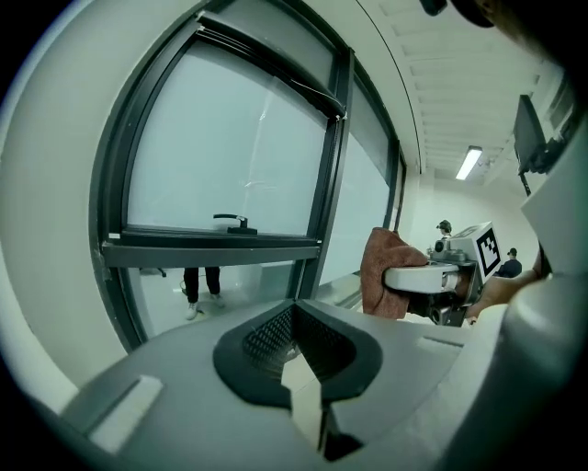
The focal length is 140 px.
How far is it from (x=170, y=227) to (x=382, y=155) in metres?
2.08

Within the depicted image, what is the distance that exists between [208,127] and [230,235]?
392 mm

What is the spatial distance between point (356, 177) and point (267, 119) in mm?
849

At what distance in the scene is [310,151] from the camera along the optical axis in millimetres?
676

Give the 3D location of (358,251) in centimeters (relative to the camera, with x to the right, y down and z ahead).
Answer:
(68.9, 18.4, 140.2)

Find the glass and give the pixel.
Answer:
(220,156)

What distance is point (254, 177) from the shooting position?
524mm

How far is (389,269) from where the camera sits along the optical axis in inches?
6.14

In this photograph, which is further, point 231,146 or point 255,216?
point 255,216

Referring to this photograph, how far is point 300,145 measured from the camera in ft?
2.07

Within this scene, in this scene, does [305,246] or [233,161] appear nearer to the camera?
[233,161]

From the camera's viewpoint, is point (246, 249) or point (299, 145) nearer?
point (246, 249)

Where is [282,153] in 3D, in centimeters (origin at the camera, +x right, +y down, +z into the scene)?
(-5.4, -37.0, 57.6)

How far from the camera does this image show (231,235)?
461 millimetres

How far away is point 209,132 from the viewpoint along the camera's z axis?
0.37m

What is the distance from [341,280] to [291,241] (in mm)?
1137

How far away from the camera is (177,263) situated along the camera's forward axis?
1.155 ft

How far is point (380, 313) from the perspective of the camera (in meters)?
0.16

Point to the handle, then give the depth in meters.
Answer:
(243, 222), 0.497 meters

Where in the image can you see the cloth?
[378, 265]
